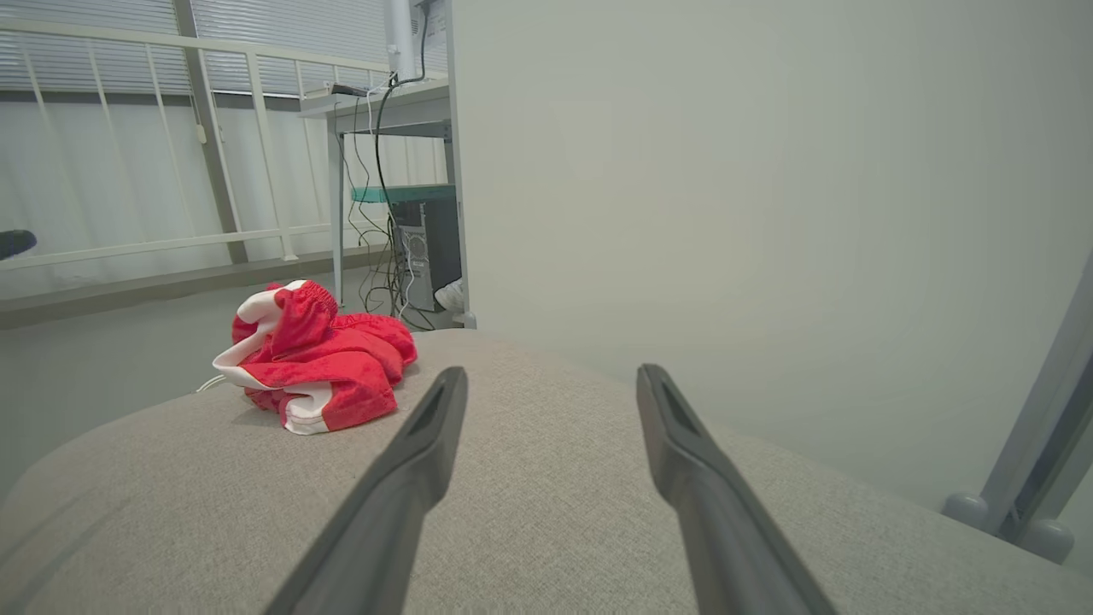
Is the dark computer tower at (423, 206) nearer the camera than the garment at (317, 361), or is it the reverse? garment
